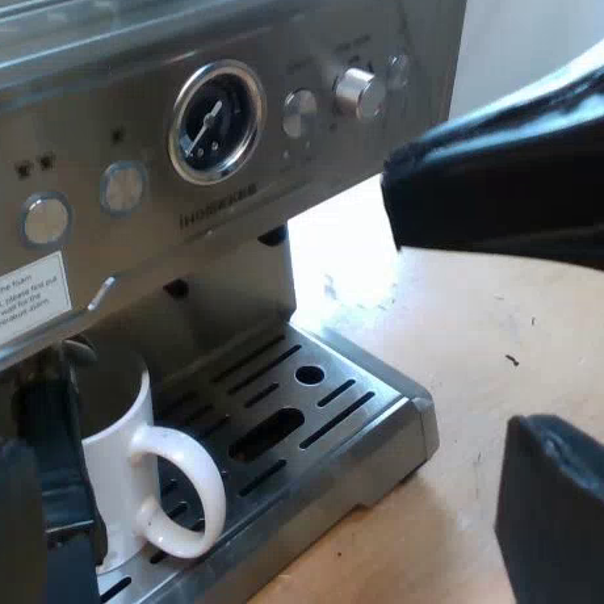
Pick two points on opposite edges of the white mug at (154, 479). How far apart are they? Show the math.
Real size ≈ 9.4 cm
Edge pixels: (140, 359), (163, 550)
Apparent size = sqrt((163 - 140)^2 + (550 - 359)^2) = 192 px
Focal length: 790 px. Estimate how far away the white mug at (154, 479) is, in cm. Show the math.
Distance from the camera = focal length * real size / apparent size = 790 * 9.4 / 192 = 38.7 cm
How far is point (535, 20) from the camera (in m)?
1.408
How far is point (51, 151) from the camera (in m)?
0.237
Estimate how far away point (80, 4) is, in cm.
24.8
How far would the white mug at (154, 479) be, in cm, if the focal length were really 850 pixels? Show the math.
Distance from the camera = focal length * real size / apparent size = 850 * 9.4 / 192 = 41.6 cm
